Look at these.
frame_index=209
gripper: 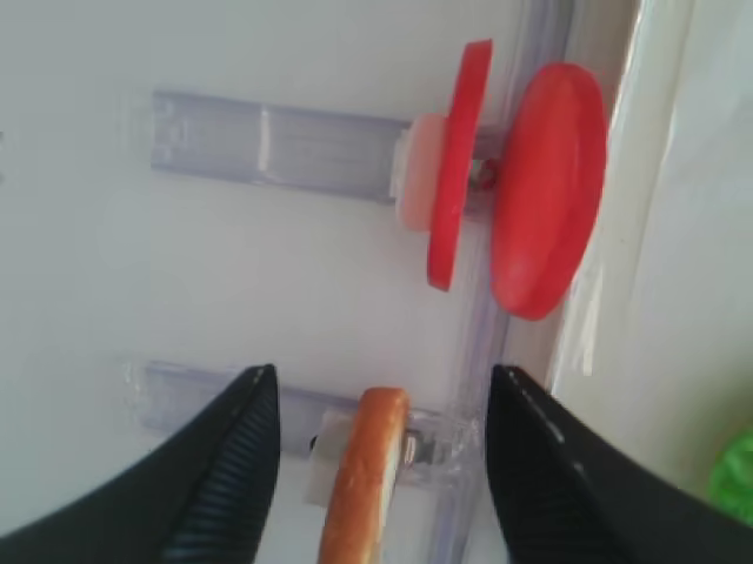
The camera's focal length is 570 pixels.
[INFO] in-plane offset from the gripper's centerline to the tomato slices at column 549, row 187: 47 millimeters to the right, 29 millimeters up
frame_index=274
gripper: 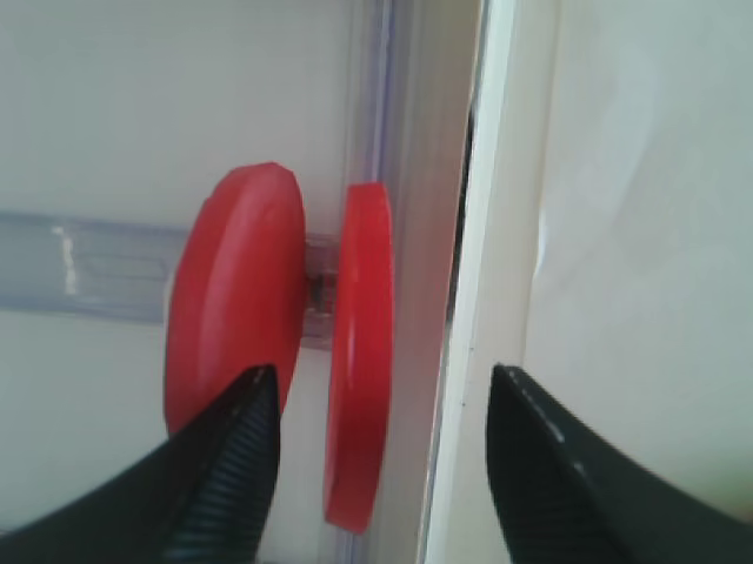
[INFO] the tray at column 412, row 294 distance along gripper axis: 67 millimeters
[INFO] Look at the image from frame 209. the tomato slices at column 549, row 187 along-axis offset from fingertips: 54 millimeters
